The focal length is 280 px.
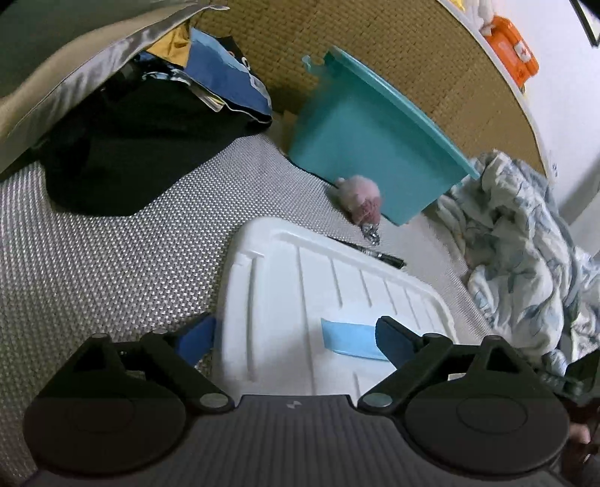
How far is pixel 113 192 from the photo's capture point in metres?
0.15

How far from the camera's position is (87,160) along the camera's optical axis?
0.12m

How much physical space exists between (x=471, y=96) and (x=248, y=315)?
67.5 cm

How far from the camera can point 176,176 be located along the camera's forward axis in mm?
204

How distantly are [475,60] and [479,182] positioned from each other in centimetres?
29.4

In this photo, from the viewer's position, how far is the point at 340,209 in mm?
339

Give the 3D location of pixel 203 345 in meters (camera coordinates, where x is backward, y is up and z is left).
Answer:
(-0.122, -0.044, 0.044)

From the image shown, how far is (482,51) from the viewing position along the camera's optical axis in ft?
1.32

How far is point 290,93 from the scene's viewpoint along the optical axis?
0.47 metres

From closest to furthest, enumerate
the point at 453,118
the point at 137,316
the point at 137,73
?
1. the point at 137,316
2. the point at 137,73
3. the point at 453,118

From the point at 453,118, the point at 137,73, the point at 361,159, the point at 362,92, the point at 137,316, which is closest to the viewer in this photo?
the point at 137,316

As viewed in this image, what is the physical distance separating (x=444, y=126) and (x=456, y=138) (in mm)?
52

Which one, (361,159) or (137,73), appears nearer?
(137,73)

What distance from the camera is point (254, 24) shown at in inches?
14.89

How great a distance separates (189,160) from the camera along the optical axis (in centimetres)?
21.5

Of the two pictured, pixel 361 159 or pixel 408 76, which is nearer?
pixel 361 159

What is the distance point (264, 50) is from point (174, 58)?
28.2 cm

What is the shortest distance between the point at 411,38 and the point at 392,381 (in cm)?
60.6

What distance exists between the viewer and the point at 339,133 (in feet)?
1.02

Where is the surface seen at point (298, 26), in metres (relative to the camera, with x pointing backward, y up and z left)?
(-0.386, 0.405, -0.003)

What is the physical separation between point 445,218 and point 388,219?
0.19m

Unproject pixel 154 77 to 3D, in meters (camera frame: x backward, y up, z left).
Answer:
(-0.203, 0.164, 0.135)

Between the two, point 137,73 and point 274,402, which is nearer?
point 274,402
